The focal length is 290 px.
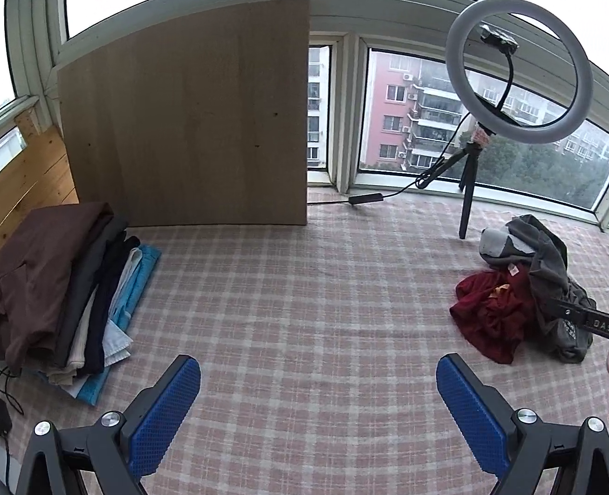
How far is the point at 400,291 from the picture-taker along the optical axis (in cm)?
42.6

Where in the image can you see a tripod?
(516, 68)

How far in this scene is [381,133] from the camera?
573 millimetres

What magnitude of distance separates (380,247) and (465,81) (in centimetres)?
33.3

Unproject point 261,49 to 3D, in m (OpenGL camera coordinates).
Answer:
(-0.070, 0.313, -0.372)

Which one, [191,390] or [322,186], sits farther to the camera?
[322,186]

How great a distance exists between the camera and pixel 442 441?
10.23 inches

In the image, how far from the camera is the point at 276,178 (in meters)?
0.494

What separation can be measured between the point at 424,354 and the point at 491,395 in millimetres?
313

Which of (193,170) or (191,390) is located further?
(193,170)

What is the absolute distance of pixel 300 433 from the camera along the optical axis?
284 millimetres

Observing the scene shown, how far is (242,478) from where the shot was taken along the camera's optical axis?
243 millimetres

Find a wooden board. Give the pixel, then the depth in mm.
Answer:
(183, 120), 438 mm

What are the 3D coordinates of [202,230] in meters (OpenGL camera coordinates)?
(-0.201, 0.037, -0.543)

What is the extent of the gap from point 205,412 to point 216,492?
0.346ft

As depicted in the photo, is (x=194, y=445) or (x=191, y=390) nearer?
(x=191, y=390)

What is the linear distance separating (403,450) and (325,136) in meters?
0.587

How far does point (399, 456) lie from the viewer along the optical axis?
10.00 inches

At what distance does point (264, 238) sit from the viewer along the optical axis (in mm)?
518
